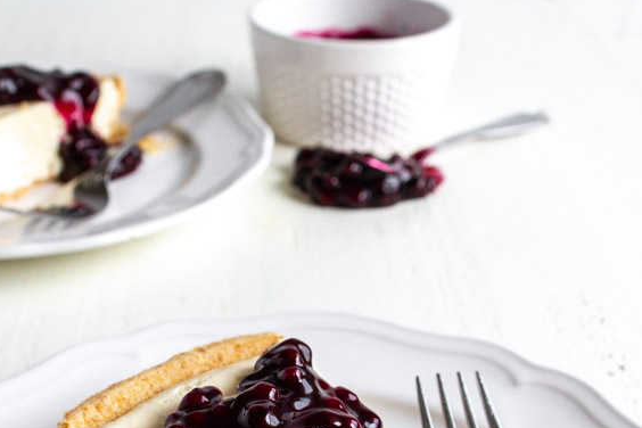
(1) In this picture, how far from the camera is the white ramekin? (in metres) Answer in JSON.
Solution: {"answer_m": 0.706}
